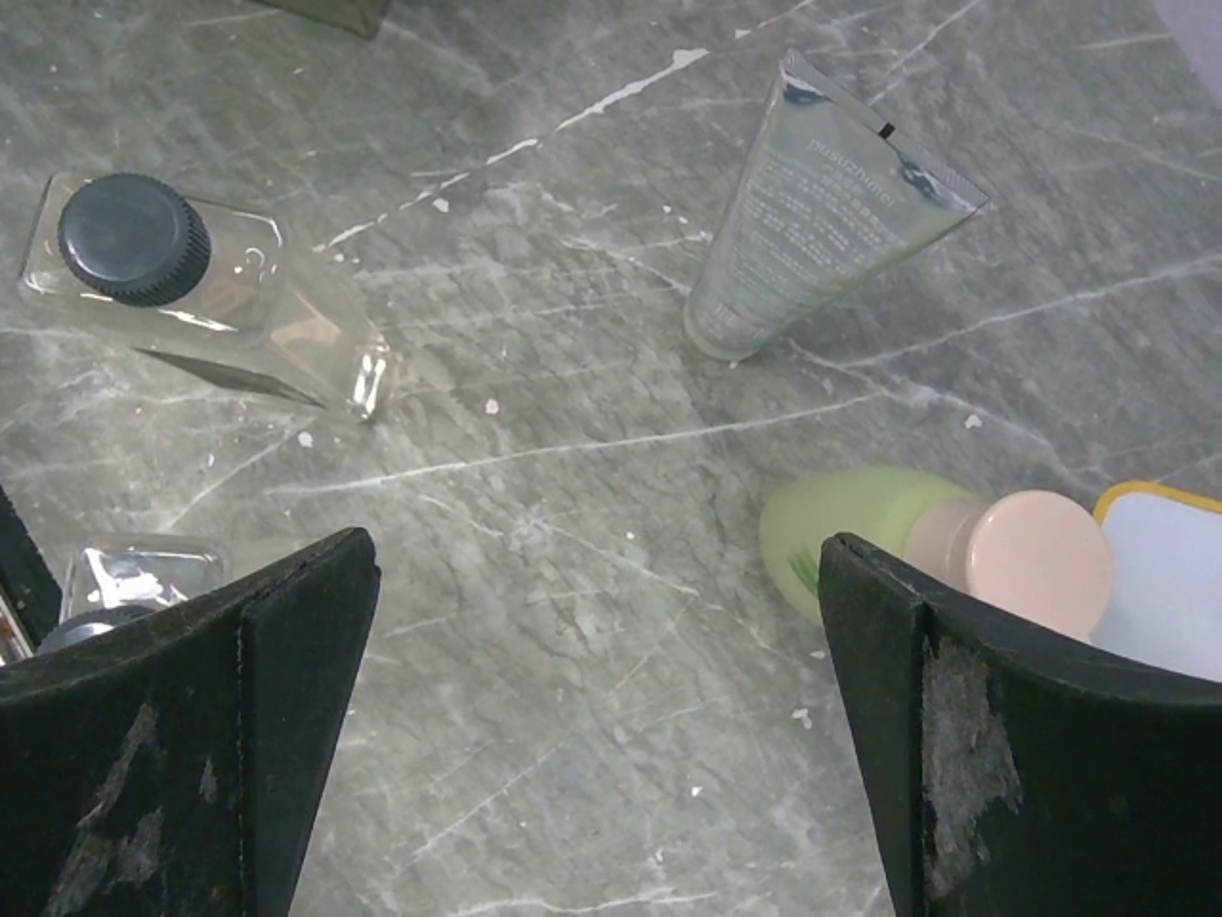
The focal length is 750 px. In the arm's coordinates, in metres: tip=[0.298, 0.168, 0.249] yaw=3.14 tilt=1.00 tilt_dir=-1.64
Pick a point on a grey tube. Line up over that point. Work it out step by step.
Grey tube: at (837, 199)
Spot straight below the gripper: (569, 539)
Offset right in the picture ≈ 0.083 m
Offset up in the picture ≈ 0.113 m
Picture right, in the arm's axes = (cos(yaw), sin(yaw)) = (cos(3.14), sin(3.14)) = (-1.000, 0.002)
Picture up, in the arm's axes = (-sin(yaw), cos(yaw)) = (-0.002, -1.000)
Move = offset right × picture right + offset up × picture up = 0.083 × (-1.000, 0.002) + 0.113 × (-0.002, -1.000) = (-0.083, -0.113) m
Goal = tip + move = (0.298, 0.168) + (-0.083, -0.113) = (0.215, 0.055) m
Length of the move = √((-0.083)² + (-0.113)²) = 0.140 m
Already lined up (within 0.02 m)? 0.140 ≥ 0.02, so no
